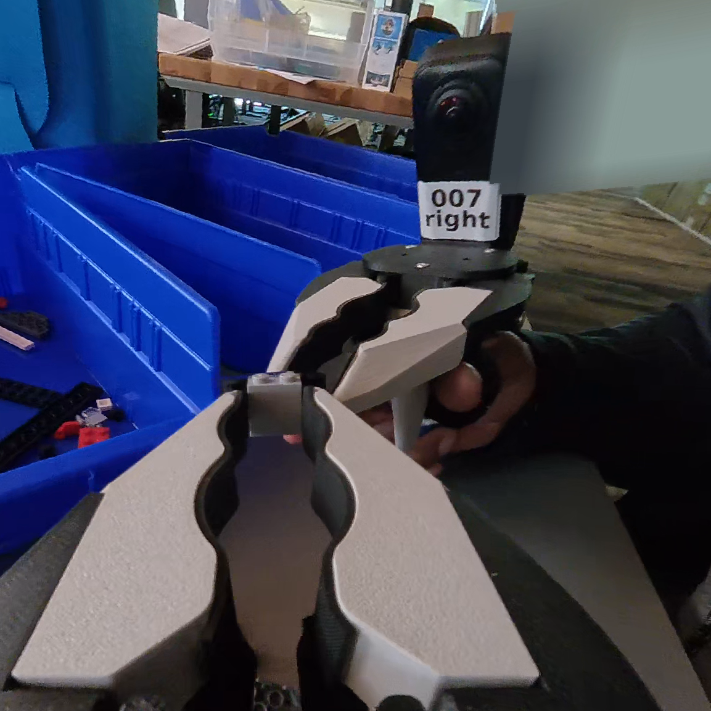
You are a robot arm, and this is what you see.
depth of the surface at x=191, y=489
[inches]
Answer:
3.5 inches
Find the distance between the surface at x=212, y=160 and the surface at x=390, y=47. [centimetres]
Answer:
105.3 centimetres
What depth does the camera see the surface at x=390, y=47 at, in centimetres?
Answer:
142.1 centimetres
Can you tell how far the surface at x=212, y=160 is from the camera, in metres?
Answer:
0.540 metres
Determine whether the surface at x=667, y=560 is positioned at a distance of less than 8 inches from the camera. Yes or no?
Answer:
No
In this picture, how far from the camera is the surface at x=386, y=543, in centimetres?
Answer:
8.1 centimetres
